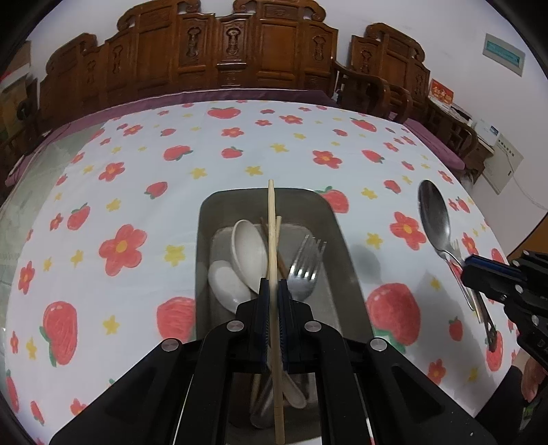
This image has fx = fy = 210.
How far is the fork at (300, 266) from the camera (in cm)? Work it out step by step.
Real size ~ 2.8 cm
Edges: (291, 263), (318, 272)
Size in the image = sqrt((318 - 291)**2 + (272 - 263)**2) = 28 px
Distance = focal length * real size / size in the image = 210 * 2.8 / 28 = 21.0 cm
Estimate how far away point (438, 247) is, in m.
0.11
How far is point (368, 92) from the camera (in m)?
0.68
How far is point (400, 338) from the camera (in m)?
0.17
